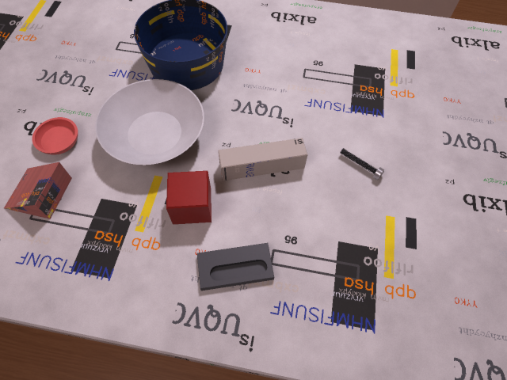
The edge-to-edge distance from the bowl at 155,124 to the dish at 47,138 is 37 mm.
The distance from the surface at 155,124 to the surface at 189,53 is 132 mm.
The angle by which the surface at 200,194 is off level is 0°.
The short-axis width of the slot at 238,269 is 16 mm.
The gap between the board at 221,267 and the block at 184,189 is 36 mm.
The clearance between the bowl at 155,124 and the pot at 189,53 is 10 mm.
